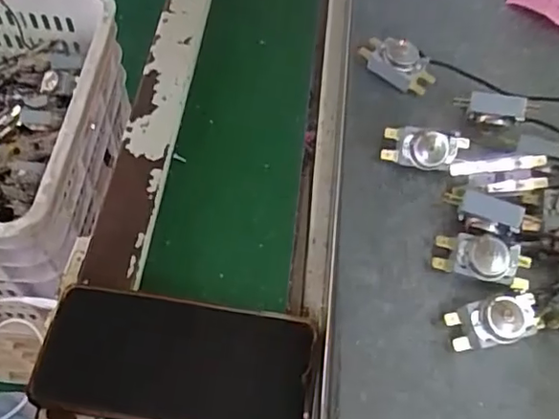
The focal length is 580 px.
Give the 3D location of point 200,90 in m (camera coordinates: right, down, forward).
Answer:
(-0.064, -0.096, 0.465)

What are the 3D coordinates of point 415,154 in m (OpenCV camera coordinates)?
(0.093, -0.038, 0.395)

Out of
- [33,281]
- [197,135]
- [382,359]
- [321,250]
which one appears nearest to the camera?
[382,359]

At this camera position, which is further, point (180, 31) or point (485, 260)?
point (180, 31)

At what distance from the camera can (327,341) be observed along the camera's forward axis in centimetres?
34.9

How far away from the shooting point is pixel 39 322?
77.0 centimetres

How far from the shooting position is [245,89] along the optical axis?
1.537ft

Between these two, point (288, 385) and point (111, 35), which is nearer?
point (288, 385)

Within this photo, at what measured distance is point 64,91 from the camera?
67.7 centimetres

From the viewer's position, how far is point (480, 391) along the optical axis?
33.2 centimetres

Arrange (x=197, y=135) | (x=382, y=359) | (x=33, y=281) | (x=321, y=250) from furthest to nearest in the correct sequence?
(x=33, y=281) → (x=197, y=135) → (x=321, y=250) → (x=382, y=359)

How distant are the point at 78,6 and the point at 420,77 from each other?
0.462m

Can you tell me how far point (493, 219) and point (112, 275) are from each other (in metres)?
0.250

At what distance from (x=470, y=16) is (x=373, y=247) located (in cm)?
24.6

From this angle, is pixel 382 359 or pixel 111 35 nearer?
pixel 382 359

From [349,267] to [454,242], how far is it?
68 millimetres

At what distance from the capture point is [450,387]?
0.334 metres

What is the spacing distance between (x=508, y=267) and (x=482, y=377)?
68mm

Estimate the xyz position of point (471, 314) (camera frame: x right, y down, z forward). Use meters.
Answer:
(0.113, 0.062, 0.340)

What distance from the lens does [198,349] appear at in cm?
35.8

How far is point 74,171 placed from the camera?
0.642m

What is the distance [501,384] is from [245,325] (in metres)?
0.155

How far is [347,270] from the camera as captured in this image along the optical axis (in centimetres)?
36.4
